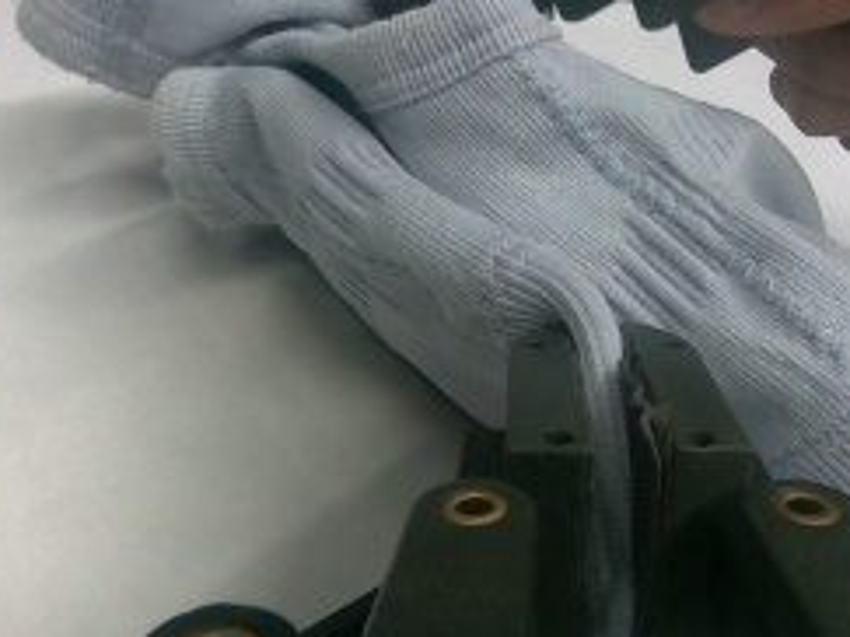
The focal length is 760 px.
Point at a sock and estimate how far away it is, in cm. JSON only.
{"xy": [134, 8], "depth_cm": 16.8}
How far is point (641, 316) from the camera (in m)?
0.136
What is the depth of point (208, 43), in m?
0.173
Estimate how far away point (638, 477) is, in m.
0.095
